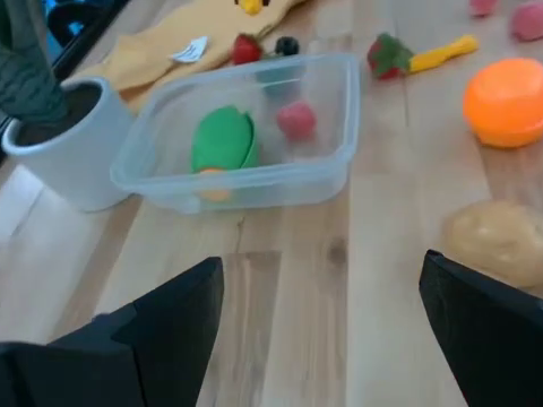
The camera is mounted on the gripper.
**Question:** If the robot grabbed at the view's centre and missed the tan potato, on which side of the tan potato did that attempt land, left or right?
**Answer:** left

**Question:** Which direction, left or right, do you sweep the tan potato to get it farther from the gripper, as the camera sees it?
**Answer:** right

